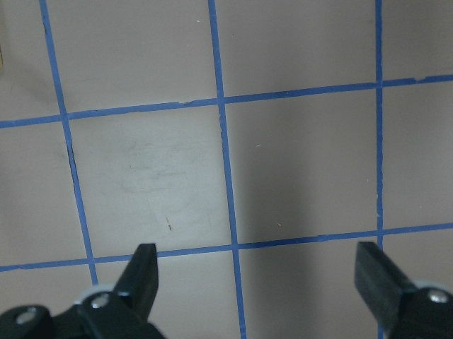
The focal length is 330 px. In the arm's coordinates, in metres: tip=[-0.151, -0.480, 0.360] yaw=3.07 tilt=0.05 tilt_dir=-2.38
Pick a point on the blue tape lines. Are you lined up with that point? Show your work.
Blue tape lines: at (228, 176)
Going straight down, the gripper lands at: (237, 153)
Gap right in the picture ~ -0.015 m
Gap up in the picture ~ -0.036 m
Picture right, in the arm's axes = (cos(yaw), sin(yaw)) = (cos(3.07), sin(3.07)) = (-0.997, 0.072)
Picture up, in the arm's axes = (-sin(yaw), cos(yaw)) = (-0.072, -0.997)
Move = gap right * picture right + gap up * picture up = -0.015 * (-0.997, 0.072) + (-0.036) * (-0.072, -0.997) = (0.018, 0.035) m
Goal = tip + move = (-0.151, -0.480) + (0.018, 0.035) = (-0.133, -0.445) m
Distance to move = sqrt(0.018**2 + 0.035**2) = 0.039 m
Lined up (within 0.02 m)? 0.039 >= 0.02, so no
